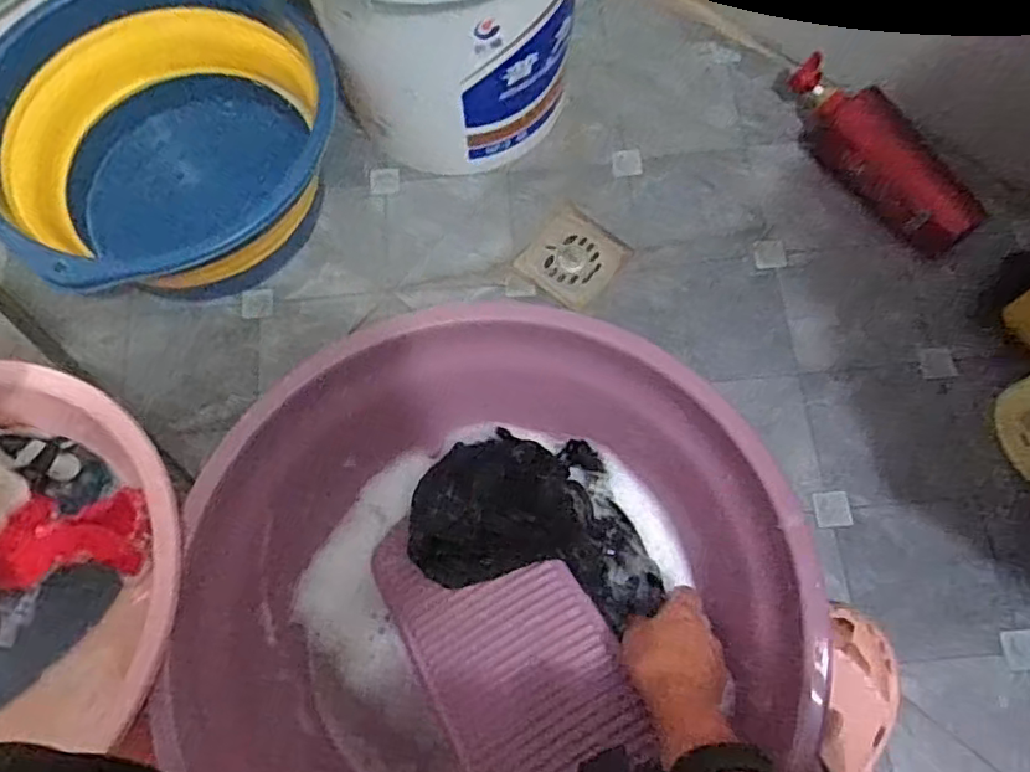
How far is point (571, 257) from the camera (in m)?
0.852
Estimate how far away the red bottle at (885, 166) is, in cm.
83.2
